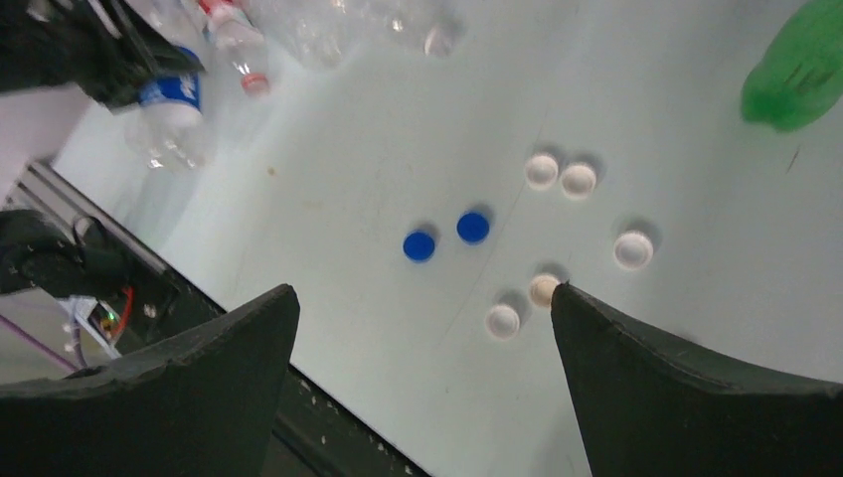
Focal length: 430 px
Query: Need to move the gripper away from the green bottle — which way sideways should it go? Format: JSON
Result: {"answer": "left"}
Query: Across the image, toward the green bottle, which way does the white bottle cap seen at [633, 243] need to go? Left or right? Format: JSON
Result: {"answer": "right"}
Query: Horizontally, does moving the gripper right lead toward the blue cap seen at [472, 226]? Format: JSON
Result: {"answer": true}
